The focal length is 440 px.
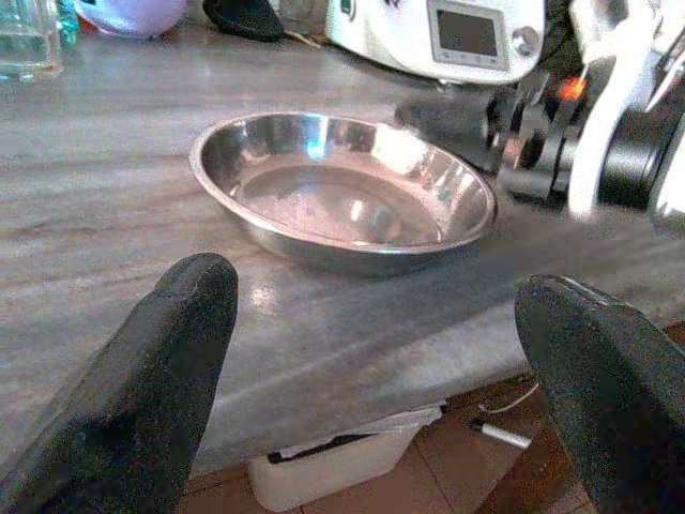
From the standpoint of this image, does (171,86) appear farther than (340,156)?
Yes

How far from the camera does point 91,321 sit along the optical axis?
0.497 feet

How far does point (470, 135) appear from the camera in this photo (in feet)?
0.842

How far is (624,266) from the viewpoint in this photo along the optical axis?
0.246 metres

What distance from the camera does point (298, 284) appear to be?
0.186m

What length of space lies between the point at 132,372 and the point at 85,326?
4.23 inches

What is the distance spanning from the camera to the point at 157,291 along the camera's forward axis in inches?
3.13

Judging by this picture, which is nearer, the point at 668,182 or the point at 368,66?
the point at 668,182

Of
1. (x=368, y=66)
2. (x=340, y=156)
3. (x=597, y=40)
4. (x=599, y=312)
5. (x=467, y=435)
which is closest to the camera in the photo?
(x=599, y=312)

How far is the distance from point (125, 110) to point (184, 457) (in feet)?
1.000

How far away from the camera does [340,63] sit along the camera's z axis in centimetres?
54.9

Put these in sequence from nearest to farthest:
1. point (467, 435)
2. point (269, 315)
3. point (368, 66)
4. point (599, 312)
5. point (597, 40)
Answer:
1. point (599, 312)
2. point (269, 315)
3. point (597, 40)
4. point (368, 66)
5. point (467, 435)

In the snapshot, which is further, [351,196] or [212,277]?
[351,196]

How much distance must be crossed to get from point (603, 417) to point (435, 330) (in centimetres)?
10.6

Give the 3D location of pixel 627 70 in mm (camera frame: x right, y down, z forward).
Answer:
(122, -80, 187)

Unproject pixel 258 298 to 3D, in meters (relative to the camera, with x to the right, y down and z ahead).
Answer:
(-0.036, 0.017, 0.175)

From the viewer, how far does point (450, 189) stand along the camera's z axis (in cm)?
25.6

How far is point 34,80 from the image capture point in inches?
12.86

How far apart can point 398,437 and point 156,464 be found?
758mm

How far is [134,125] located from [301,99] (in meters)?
0.162

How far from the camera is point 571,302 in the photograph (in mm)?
84

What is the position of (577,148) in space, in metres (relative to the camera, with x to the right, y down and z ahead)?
(0.106, -0.049, 0.198)

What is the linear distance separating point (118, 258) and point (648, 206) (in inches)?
9.05
